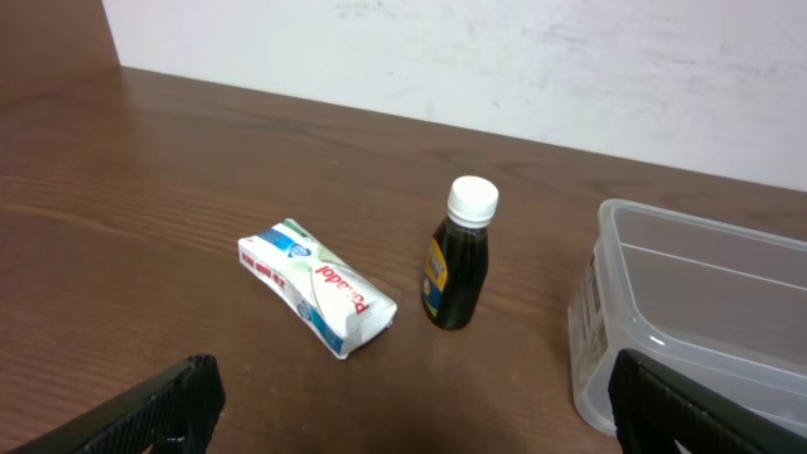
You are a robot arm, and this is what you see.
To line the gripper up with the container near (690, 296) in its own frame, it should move 215mm right and 109mm down.
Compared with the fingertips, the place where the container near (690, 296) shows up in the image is higher.
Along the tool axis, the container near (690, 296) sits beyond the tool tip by 182mm.
